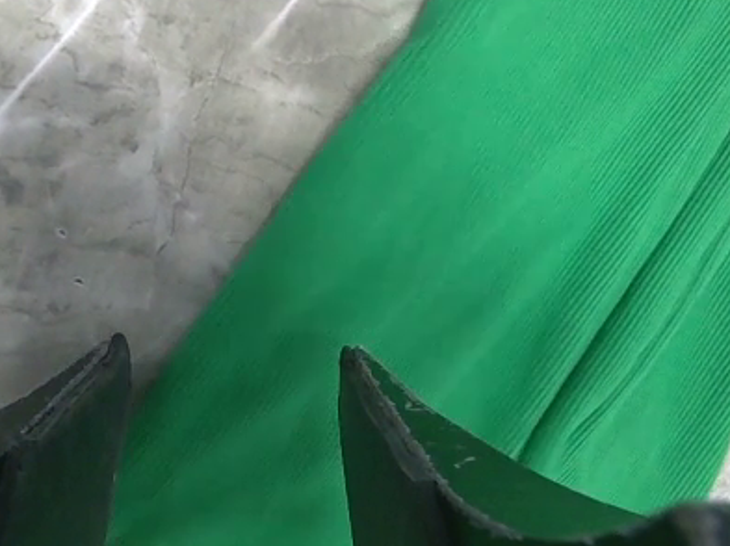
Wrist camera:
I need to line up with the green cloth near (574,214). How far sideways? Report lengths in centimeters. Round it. right by 8
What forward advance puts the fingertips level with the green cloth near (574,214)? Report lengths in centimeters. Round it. 5
